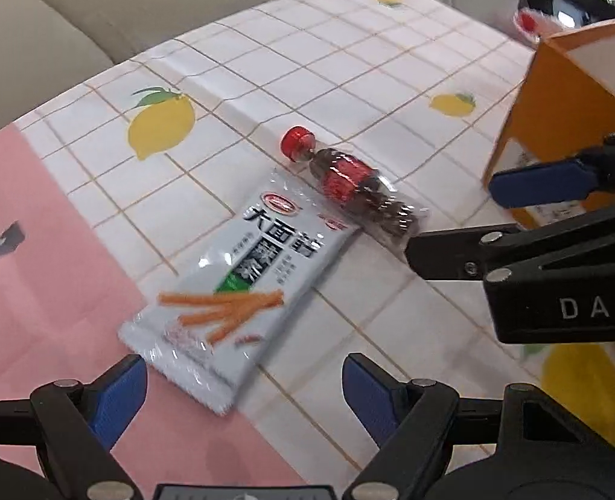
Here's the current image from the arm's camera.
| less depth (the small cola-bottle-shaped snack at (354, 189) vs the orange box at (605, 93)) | the orange box |
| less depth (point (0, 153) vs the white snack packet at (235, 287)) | the white snack packet at (235, 287) |
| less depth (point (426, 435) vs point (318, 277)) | point (426, 435) |
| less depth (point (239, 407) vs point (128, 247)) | point (239, 407) |
